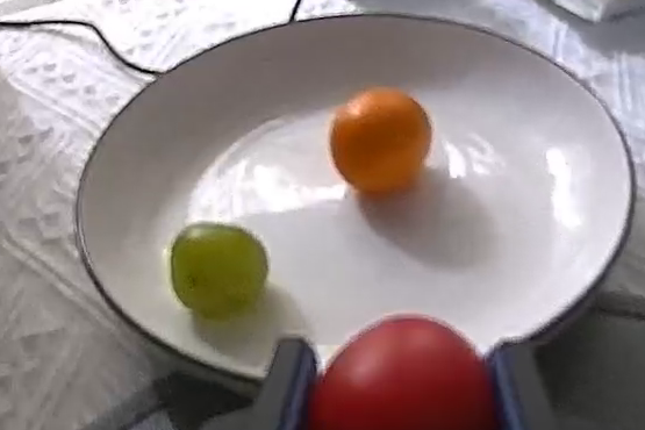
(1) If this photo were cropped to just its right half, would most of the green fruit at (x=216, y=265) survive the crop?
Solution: no
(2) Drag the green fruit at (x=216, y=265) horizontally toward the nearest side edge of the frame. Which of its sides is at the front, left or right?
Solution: left
